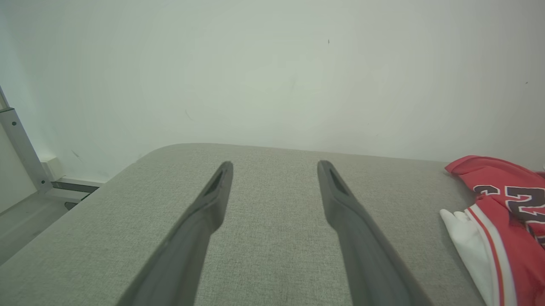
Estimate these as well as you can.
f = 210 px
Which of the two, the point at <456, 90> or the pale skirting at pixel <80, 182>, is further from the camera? pale skirting at pixel <80, 182>
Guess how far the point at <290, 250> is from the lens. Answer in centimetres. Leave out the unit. 23.3
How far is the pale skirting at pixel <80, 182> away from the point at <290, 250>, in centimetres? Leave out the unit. 93.4
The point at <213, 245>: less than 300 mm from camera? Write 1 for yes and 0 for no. 1
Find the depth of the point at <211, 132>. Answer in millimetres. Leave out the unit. 660
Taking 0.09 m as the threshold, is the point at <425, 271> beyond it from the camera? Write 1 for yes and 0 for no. 1
